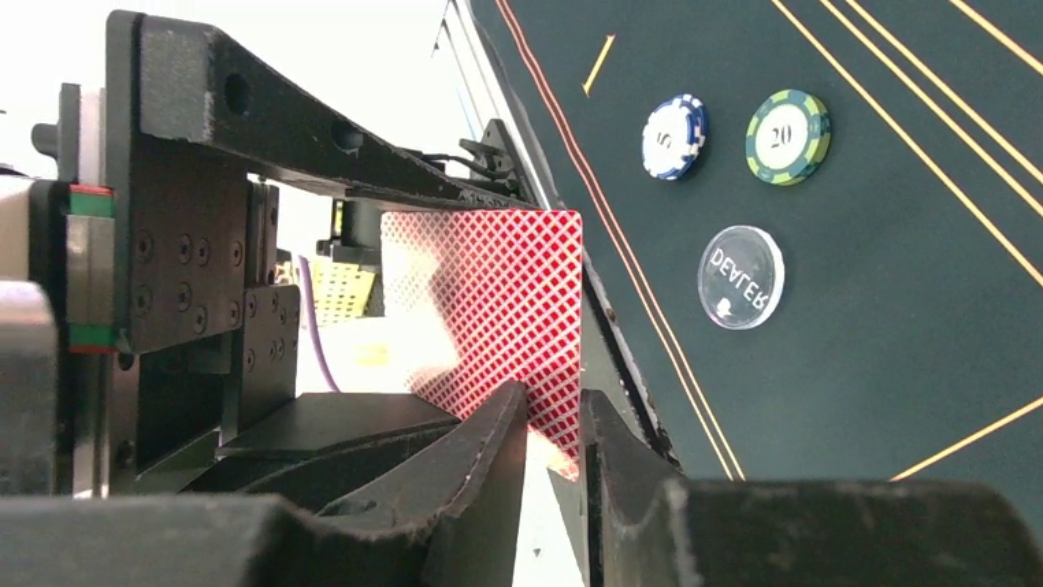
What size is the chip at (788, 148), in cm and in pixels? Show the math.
Real span ≈ 4.2 cm
Endpoints: (788, 89), (788, 185)
Span in the image = 185 - 89 = 96 px
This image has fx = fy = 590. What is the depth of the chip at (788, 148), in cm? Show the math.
Distance = focal length · real span / span in the image = 590 · 4.2 / 96 = 25.8 cm
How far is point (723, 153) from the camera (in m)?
0.296
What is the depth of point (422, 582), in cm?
5.7
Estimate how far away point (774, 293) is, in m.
0.267
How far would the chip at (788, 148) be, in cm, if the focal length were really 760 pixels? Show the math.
Distance = focal length · real span / span in the image = 760 · 4.2 / 96 = 33.2 cm
